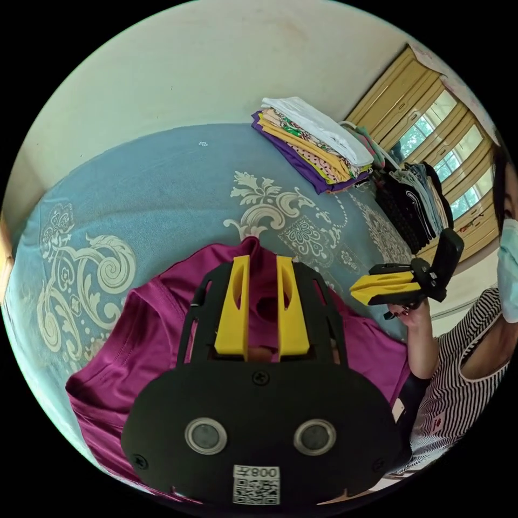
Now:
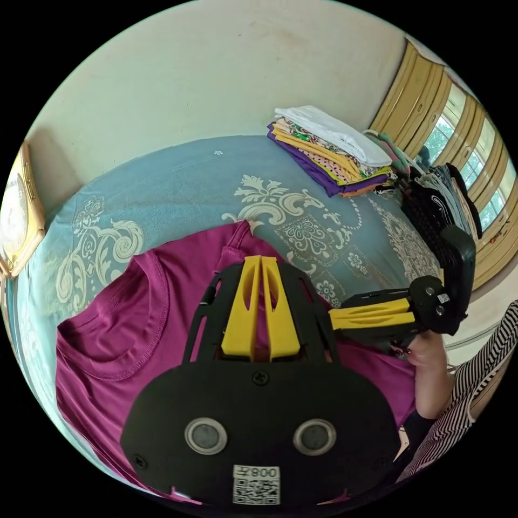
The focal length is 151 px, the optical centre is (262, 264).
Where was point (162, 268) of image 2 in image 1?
[175, 299]
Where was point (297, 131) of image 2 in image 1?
[287, 125]
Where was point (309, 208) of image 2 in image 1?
[303, 207]
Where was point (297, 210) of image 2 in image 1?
[294, 211]
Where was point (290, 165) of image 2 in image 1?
[278, 160]
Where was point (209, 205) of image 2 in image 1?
[206, 210]
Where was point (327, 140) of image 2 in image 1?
[319, 138]
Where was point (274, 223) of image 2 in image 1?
[276, 227]
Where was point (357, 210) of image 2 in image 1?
[342, 206]
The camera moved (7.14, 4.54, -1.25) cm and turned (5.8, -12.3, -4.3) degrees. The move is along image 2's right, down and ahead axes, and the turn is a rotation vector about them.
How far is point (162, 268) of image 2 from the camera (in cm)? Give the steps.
In image 1: (175, 299)
Lens distortion: too large to triangulate
Depth ≈ 19.1 cm
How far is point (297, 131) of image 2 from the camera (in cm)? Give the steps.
In image 1: (287, 125)
Lens distortion: too large to triangulate
Depth ≈ 36.7 cm
